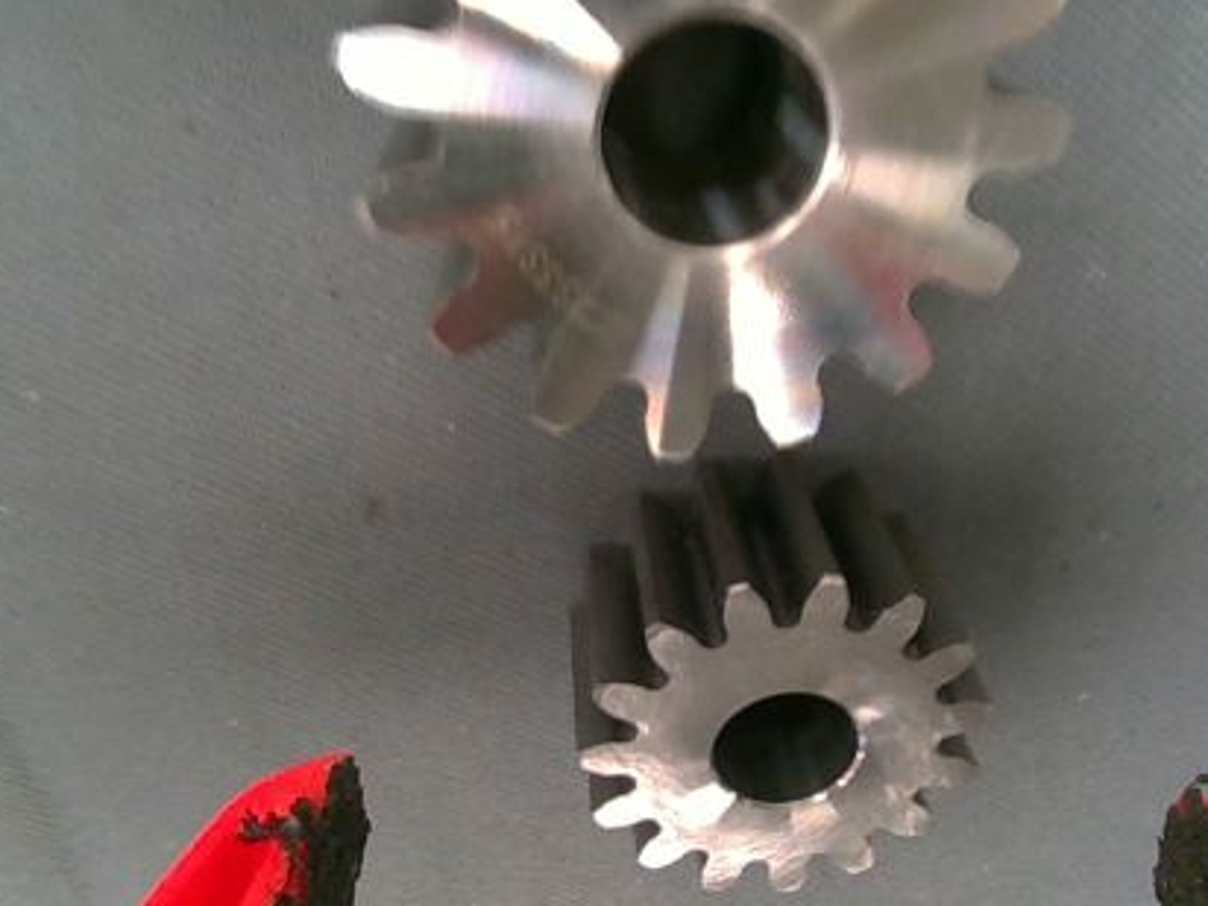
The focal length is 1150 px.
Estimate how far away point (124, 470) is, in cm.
12.2
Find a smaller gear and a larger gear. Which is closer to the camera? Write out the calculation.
Smaller gear: pixel (778, 725), depth: about 12.8 cm
Larger gear: pixel (711, 121), depth: about 10.8 cm
Comparison: 10.8 < 12.8
Answer: larger gear
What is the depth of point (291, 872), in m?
0.08
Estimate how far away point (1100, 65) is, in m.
0.11
